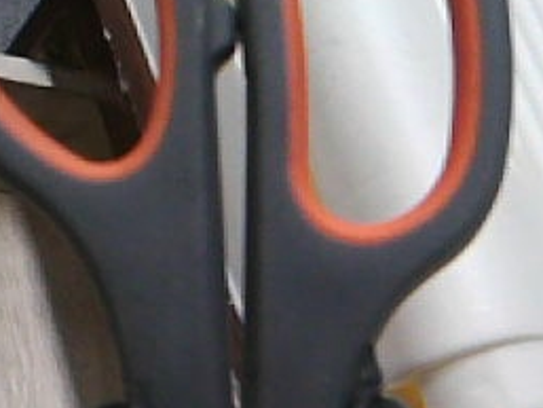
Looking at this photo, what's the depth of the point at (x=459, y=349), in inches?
7.4 in
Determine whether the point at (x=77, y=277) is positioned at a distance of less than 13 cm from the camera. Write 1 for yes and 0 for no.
0
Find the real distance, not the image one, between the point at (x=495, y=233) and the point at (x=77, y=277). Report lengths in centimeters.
14.9 cm
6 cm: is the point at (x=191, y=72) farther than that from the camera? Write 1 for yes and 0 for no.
1
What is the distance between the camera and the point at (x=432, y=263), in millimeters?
120 mm
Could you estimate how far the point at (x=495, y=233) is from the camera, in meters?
0.198 m
